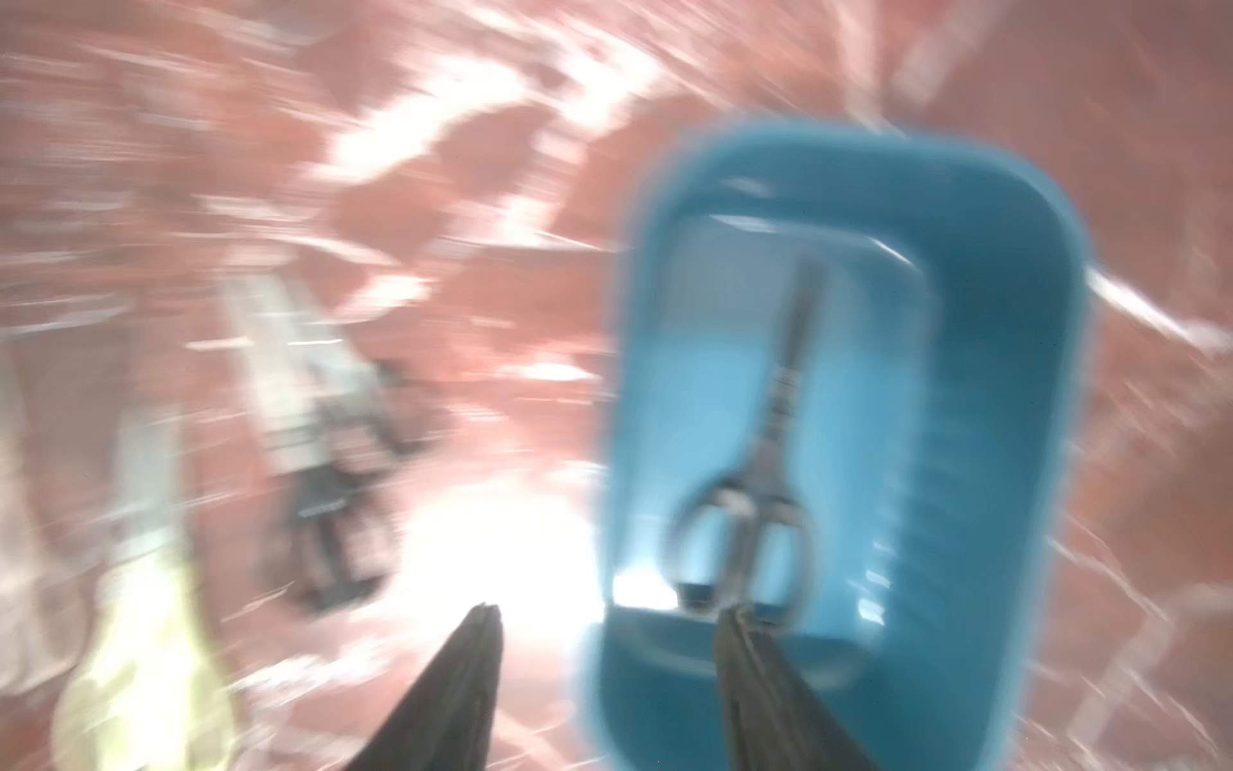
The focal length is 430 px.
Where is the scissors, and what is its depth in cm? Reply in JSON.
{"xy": [310, 387], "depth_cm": 23.1}
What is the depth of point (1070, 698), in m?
0.228
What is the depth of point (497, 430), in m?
0.230
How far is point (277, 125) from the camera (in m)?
0.224
